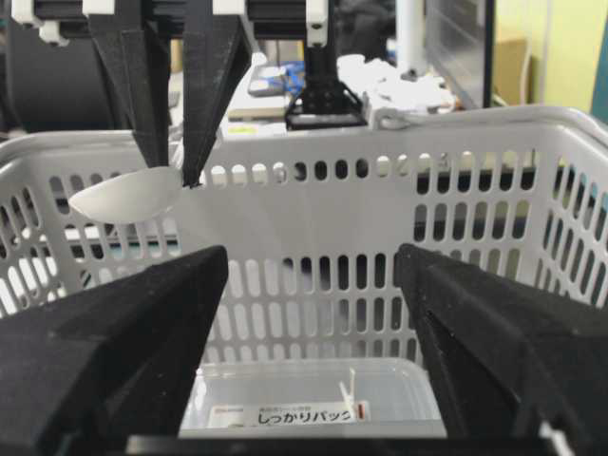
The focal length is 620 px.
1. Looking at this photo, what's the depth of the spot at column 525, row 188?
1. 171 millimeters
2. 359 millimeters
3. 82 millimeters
2
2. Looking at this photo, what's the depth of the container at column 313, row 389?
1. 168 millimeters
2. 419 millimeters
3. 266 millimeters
2
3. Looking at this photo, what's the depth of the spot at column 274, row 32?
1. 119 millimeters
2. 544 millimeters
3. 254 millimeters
3
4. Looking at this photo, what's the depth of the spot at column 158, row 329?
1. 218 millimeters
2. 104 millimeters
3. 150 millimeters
2
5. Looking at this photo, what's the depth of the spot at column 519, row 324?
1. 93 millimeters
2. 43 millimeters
1
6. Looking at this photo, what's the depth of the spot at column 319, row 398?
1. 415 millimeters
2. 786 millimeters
1
